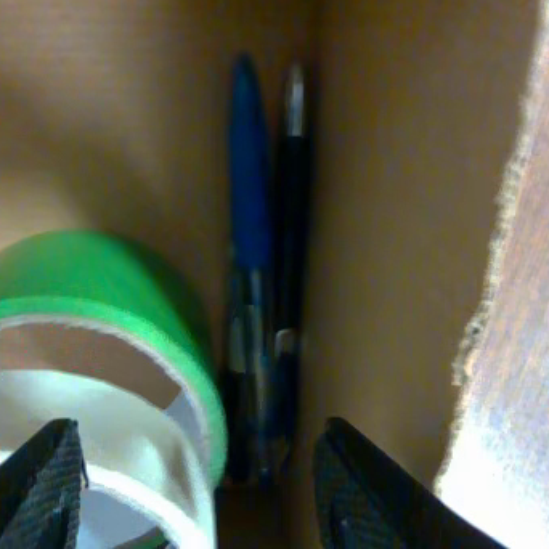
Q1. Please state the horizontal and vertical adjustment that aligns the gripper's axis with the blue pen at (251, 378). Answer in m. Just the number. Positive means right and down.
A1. [0.015, 0.043]

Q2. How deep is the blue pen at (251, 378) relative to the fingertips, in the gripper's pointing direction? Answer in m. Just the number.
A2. 0.073

